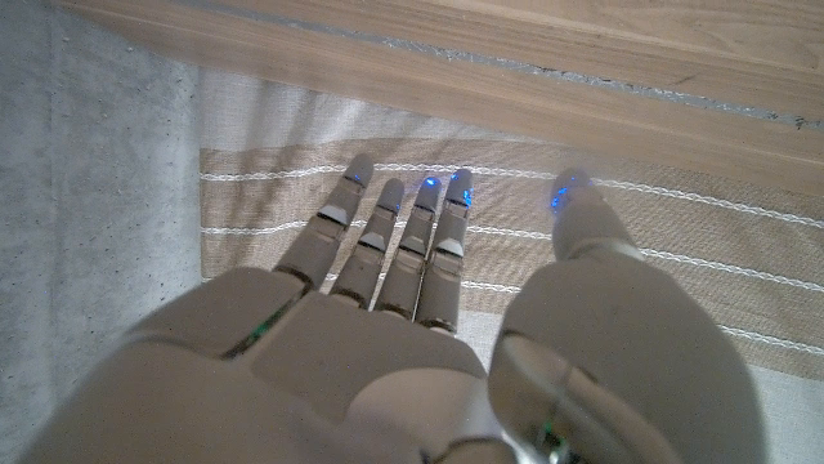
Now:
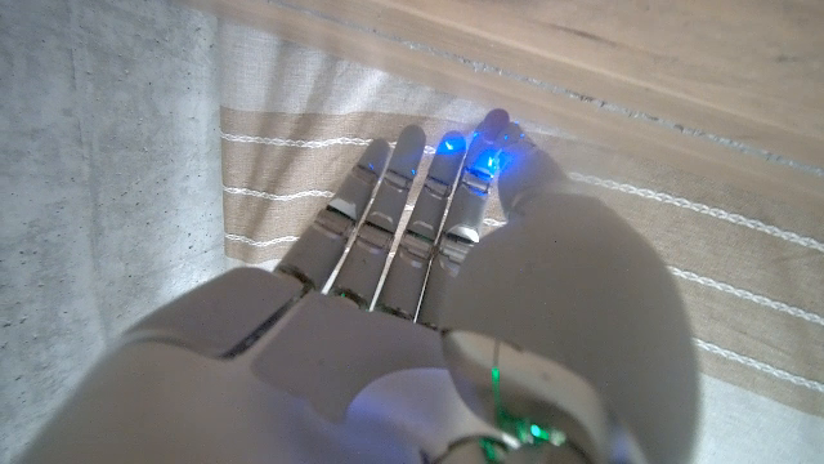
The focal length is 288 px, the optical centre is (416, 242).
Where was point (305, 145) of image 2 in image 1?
[288, 175]
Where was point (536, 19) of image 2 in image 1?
out of view
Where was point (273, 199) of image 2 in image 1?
[255, 233]
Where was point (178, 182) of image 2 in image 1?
[152, 228]
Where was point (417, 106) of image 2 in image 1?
[394, 129]
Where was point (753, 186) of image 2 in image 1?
[700, 159]
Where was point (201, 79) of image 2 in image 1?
[180, 126]
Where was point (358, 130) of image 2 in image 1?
[339, 158]
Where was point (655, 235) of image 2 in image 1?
[628, 221]
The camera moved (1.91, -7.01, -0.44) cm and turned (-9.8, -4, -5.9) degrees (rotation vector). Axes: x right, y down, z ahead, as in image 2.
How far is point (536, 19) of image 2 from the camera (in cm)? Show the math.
Same point in image 1: out of view, so can't triangulate
Depth by eye ≈ 14.3 cm
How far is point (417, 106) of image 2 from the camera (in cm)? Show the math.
Same point in image 1: (394, 129)
Lens distortion: small, but non-square pixels can throw off triangulation
Depth by eye ≈ 51.6 cm
